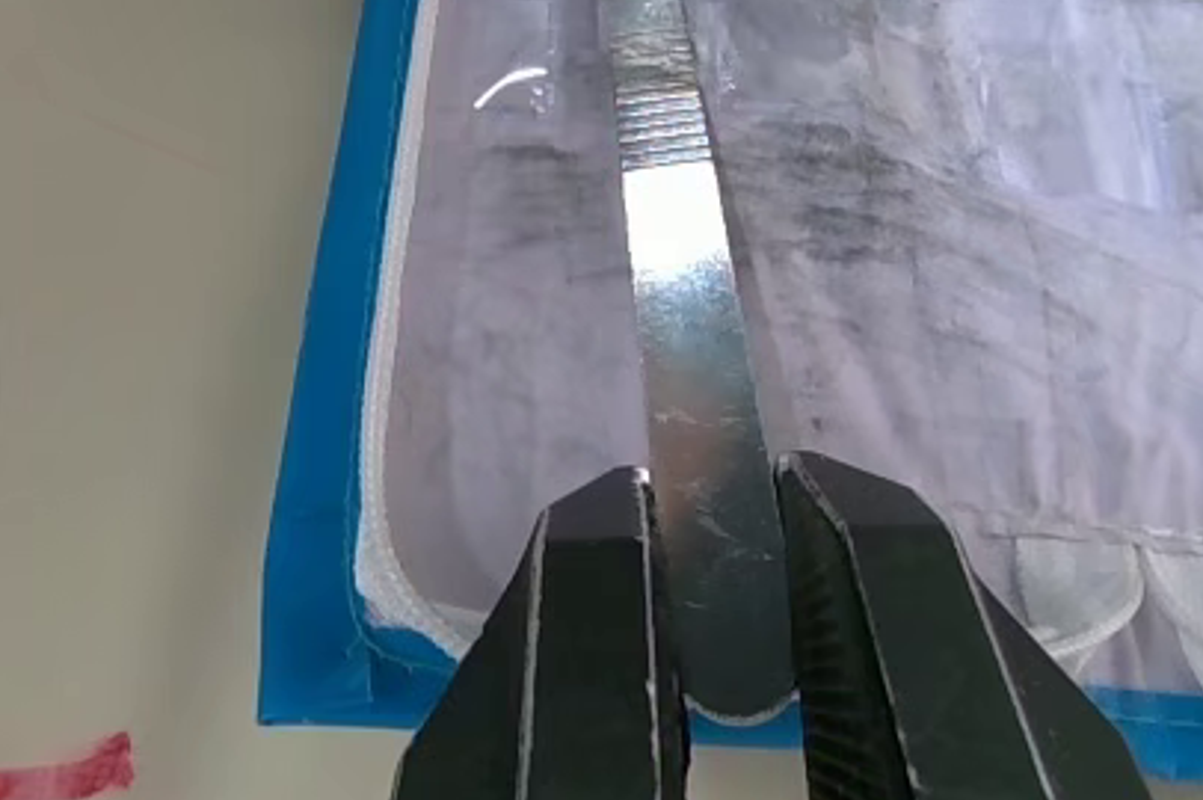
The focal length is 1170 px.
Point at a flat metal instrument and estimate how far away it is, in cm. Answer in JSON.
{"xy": [671, 271], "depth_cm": 12.5}
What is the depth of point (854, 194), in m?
0.147
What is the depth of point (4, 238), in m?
0.140
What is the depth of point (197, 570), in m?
0.130
